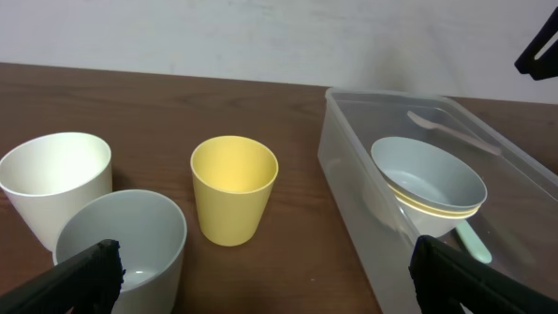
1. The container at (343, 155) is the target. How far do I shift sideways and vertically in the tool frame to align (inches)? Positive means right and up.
3.4, -3.1
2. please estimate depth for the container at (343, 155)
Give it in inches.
12.6
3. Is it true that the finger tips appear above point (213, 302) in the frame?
yes
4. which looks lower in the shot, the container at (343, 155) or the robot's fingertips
the robot's fingertips
